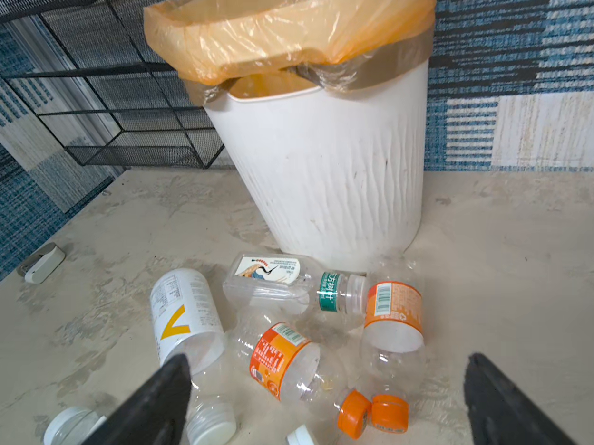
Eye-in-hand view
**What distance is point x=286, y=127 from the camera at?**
10.4 inches

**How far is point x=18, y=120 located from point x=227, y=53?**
26.9 inches

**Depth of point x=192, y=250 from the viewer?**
21.3 inches

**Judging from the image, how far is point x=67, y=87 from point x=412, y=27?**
30.7 inches

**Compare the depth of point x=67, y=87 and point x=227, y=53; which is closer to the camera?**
point x=227, y=53

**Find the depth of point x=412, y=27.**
9.0 inches

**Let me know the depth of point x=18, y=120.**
26.9 inches

